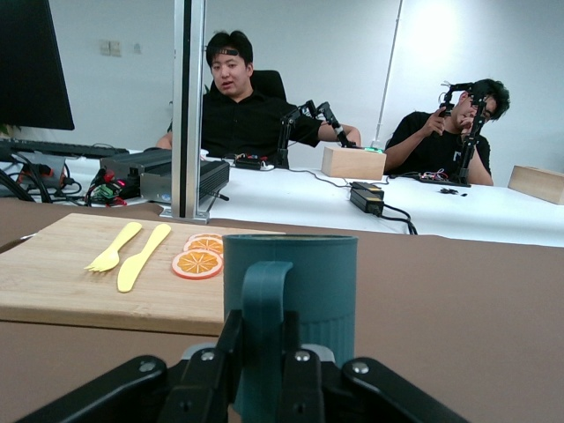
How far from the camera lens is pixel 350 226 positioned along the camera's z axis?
0.681 m

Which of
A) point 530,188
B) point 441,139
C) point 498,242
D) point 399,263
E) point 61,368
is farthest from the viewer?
point 441,139

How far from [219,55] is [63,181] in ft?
3.560

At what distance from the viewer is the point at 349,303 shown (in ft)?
0.568

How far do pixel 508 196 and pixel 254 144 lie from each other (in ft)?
3.661

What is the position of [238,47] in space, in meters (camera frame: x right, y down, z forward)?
(-0.213, -0.773, 1.561)

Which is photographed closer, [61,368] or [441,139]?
[61,368]

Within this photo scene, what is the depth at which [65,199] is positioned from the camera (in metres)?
0.643

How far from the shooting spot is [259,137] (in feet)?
5.647

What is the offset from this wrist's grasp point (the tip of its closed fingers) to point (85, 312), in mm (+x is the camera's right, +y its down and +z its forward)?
(-166, 24, 135)

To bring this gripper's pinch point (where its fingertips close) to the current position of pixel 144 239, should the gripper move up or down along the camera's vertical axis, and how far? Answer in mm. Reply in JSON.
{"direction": "up", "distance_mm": 31}

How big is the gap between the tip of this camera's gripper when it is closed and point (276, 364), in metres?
0.023

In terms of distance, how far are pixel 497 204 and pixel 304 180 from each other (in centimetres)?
60.4

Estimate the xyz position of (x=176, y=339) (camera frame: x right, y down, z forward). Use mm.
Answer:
(-95, 110, 300)

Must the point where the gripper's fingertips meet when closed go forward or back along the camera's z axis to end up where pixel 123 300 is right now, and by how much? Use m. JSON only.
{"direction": "forward", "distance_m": 0.155}

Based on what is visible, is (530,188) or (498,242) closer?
(498,242)

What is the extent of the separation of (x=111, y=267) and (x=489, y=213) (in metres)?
0.918

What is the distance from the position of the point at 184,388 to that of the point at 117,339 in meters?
0.236

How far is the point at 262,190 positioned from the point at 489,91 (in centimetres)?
138.5

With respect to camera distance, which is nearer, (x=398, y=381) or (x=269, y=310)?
(x=398, y=381)

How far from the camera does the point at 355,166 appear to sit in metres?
1.200

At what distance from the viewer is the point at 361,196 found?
2.684 feet

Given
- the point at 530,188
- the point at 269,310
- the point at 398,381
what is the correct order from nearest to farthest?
the point at 398,381
the point at 269,310
the point at 530,188

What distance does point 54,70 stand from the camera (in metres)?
0.757

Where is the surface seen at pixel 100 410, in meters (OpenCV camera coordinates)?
(-0.050, 0.053, 0.092)

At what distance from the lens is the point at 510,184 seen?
1365 mm

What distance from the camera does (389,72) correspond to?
10.666ft
